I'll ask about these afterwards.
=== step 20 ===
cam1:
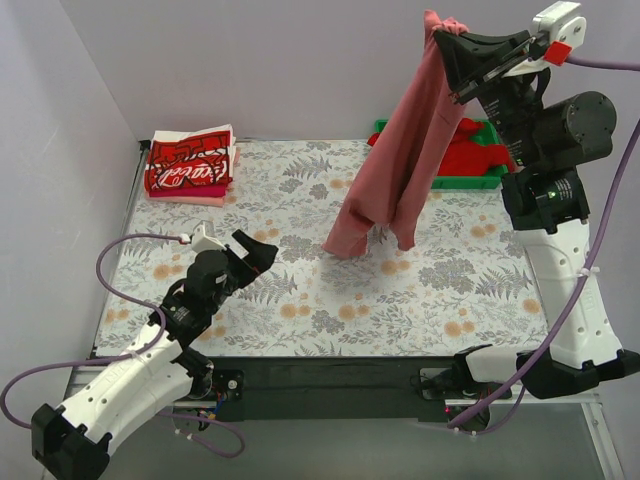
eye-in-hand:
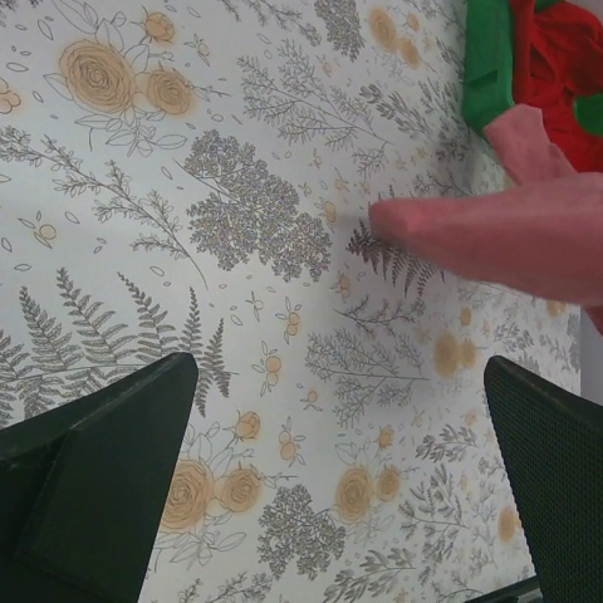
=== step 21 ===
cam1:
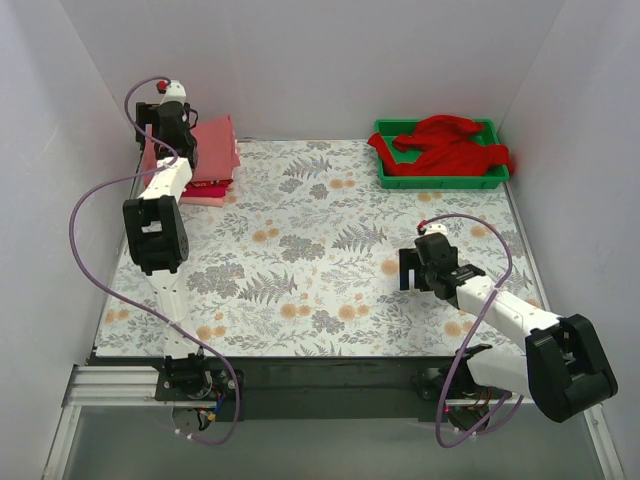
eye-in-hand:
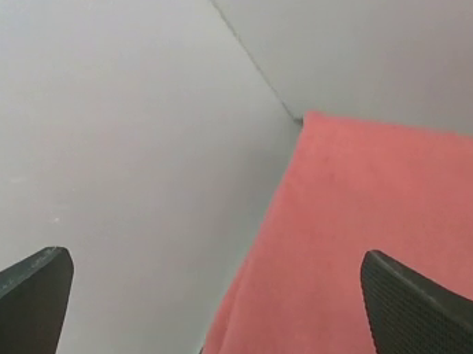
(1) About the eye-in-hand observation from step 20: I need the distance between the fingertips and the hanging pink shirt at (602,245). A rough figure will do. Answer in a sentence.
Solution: I'd put it at 203 mm.
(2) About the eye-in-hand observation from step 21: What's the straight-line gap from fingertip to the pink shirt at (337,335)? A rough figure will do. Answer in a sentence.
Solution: It's 128 mm.
